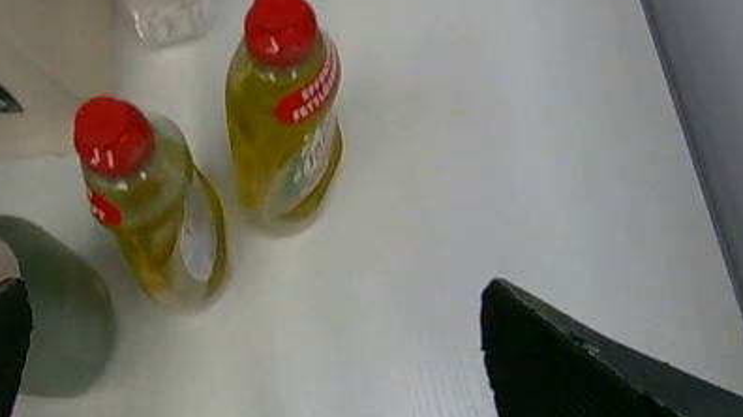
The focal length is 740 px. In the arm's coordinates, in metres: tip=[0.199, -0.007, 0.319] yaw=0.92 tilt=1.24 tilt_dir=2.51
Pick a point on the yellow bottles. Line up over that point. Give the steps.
Yellow bottles: at (149, 200)
Spot straight below the gripper: (289, 407)
Offset right in the image ≈ -0.054 m
Offset up in the image ≈ 0.069 m
Image right, in the arm's axes = (cos(yaw), sin(yaw)) = (cos(0.92), sin(0.92)) = (0.606, 0.796)
Image up, in the arm's axes = (-sin(yaw), cos(yaw)) = (-0.796, 0.606)
Move = offset right × image right + offset up × image up = -0.054 × (0.606, 0.796) + 0.069 × (-0.796, 0.606) = (-0.088, -0.001) m
New position = tip + move = (0.199, -0.007) + (-0.088, -0.001) = (0.111, -0.008) m
Distance to move = √((-0.088)² + (-0.001)²) = 0.088 m
Lined up before the move (within 0.02 m)? 0.088 ≥ 0.02, so no
